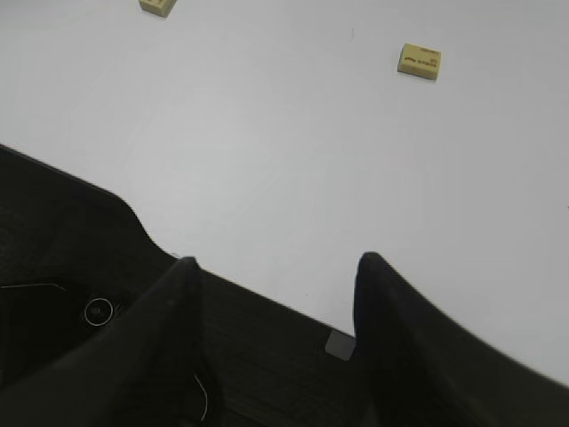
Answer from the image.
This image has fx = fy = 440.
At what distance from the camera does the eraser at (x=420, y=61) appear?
Estimated at 360mm.
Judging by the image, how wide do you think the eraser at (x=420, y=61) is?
Approximately 32mm.
